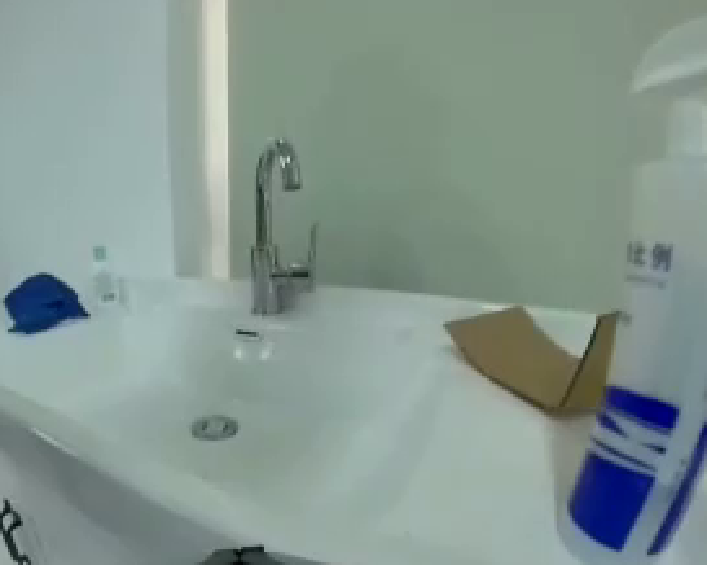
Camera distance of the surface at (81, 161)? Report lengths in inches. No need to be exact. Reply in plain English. From the lens, the surface at (81, 161) is about 33 inches away.
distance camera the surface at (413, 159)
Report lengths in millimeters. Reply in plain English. The surface at (413, 159) is at a depth of 777 millimeters.
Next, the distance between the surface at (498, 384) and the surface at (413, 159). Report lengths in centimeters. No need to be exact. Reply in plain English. The distance from the surface at (498, 384) to the surface at (413, 159) is 50 centimeters.
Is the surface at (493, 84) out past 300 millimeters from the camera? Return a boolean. true
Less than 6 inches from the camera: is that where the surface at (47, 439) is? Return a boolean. false
